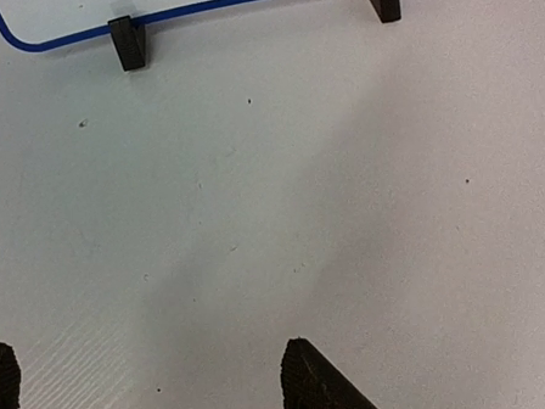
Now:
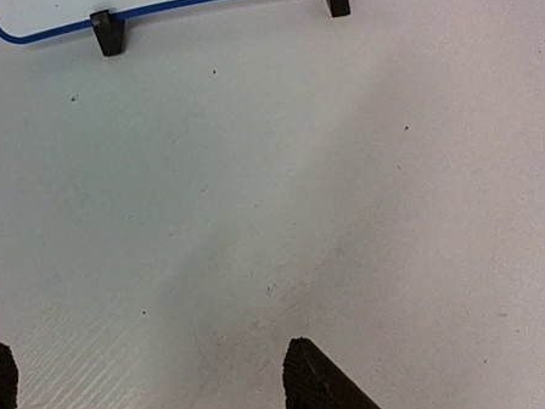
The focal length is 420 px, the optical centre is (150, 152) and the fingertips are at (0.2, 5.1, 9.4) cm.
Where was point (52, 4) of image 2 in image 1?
[68, 6]
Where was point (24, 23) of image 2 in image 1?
[36, 28]
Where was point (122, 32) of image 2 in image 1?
[144, 39]
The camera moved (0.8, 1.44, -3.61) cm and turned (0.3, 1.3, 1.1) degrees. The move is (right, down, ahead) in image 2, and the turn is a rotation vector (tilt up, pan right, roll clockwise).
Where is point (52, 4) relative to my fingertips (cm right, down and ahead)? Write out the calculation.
In image 1: (68, 6)
Lens distortion: too large to triangulate
Depth by eye ≈ 26.9 cm
Right of the camera ≈ -6.7 cm
Down from the camera ≈ -10.1 cm
From the fingertips = (right, down, depth) - fingertips = (-6.7, -10.1, 26.9) - (0.2, 5.1, 9.4) = (-6.9, -15.2, 17.5) cm
Between the fingers? no
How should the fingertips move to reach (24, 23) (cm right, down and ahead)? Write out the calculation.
In image 1: (36, 28)
Lens distortion: too large to triangulate
Depth by eye ≈ 28.1 cm
Right of the camera ≈ -9.0 cm
Down from the camera ≈ -9.2 cm
From the fingertips = (right, down, depth) - fingertips = (-9.0, -9.2, 28.1) - (0.2, 5.1, 9.4) = (-9.2, -14.3, 18.7) cm
Between the fingers? no
